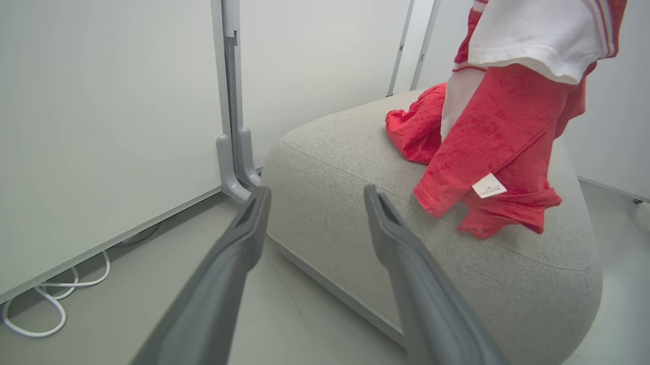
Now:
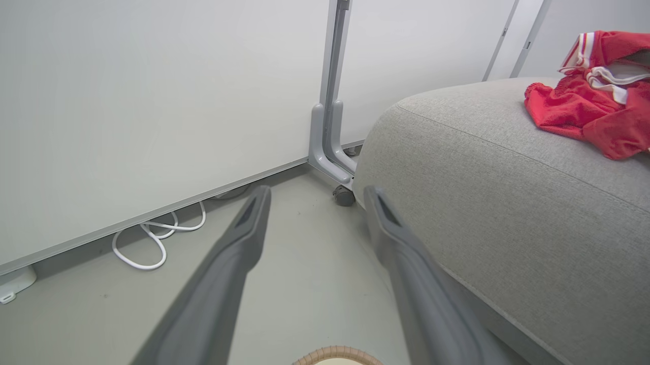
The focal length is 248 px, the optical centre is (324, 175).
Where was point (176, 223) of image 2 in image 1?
[77, 279]
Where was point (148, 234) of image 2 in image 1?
[44, 296]
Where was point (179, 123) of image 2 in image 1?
[57, 180]
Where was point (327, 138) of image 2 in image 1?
[240, 164]
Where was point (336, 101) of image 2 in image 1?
[242, 129]
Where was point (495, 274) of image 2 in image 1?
[369, 284]
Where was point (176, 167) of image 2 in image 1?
[62, 223]
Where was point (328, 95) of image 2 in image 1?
[232, 125]
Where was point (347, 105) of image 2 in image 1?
[254, 131]
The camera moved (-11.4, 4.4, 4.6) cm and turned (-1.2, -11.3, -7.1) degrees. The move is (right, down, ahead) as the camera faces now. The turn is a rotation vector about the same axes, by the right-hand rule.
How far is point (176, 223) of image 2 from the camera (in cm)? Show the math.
Match in image 1: (77, 279)
Lens distortion: too large to triangulate
Estimated depth ≈ 58.6 cm
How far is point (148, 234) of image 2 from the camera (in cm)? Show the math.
Match in image 1: (44, 296)
Lens distortion: too large to triangulate
Estimated depth ≈ 55.1 cm
